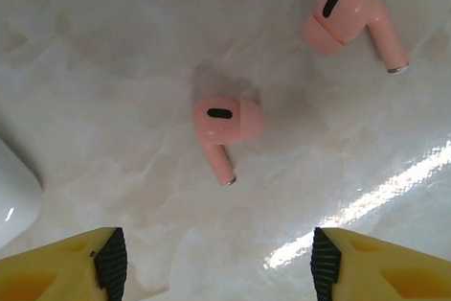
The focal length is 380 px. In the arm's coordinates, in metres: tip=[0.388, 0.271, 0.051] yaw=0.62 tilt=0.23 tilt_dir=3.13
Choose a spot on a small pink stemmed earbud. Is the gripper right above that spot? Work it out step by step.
Small pink stemmed earbud: at (349, 6)
Spot straight below the gripper: (239, 173)
Offset right in the picture ≈ 0.028 m
Offset up in the picture ≈ 0.056 m
Picture right, in the arm's axes = (cos(yaw), sin(yaw)) = (cos(0.62), sin(0.62)) = (0.814, 0.581)
Picture up, in the arm's axes = (-sin(yaw), cos(yaw)) = (-0.581, 0.814)
Move = offset right * picture right + offset up * picture up = 0.028 * (0.814, 0.581) + 0.056 * (-0.581, 0.814) = (-0.010, 0.062) m
Goal = tip + move = (0.388, 0.271) + (-0.010, 0.062) = (0.378, 0.333) m
Length of the move = sqrt((-0.010)^2 + 0.062^2) = 0.063 m
Lined up (within 0.02 m)? 0.063 >= 0.02, so no
